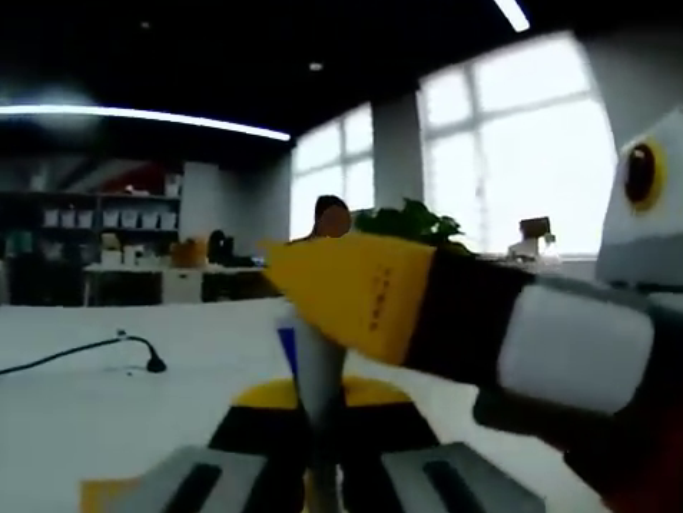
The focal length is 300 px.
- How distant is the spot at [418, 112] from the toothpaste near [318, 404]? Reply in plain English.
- Straight line: 3.10 m.
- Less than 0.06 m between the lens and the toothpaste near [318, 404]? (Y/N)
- N
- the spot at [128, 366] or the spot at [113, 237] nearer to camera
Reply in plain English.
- The closer one is the spot at [128, 366].
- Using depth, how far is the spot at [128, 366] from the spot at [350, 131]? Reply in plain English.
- Just about 3.58 m.
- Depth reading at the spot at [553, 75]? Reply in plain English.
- About 1.64 m from the camera.
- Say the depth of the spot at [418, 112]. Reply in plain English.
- 2.69 m.
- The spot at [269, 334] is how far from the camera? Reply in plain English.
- Around 0.70 m.
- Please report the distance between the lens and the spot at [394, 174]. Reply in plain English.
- Maybe 2.96 m.
